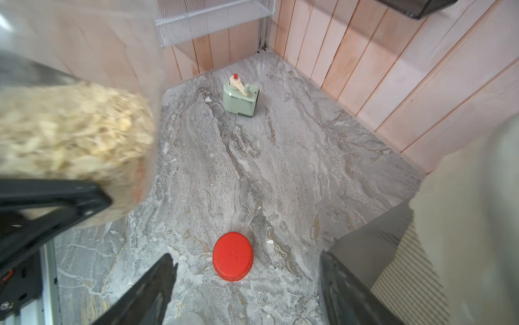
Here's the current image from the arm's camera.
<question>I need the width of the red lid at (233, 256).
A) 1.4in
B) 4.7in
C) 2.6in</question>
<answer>C</answer>
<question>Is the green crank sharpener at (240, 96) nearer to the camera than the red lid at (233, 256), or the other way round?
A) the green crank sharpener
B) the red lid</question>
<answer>B</answer>
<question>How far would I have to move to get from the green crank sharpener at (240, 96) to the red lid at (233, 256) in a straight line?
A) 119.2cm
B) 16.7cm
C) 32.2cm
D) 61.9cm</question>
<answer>C</answer>
